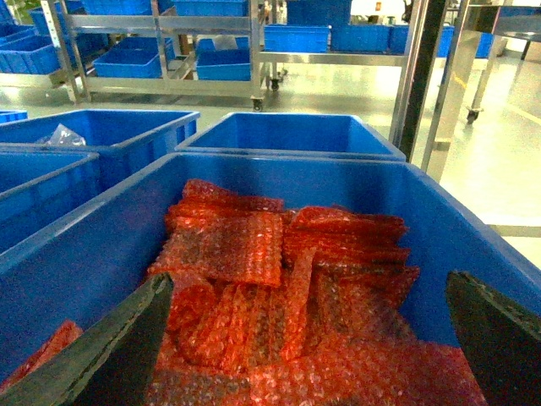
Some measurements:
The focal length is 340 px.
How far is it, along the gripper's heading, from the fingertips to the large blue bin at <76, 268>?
0.132 meters
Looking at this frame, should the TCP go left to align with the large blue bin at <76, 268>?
yes
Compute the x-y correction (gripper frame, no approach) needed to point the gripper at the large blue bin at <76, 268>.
left by 0.170 meters; down by 0.104 meters
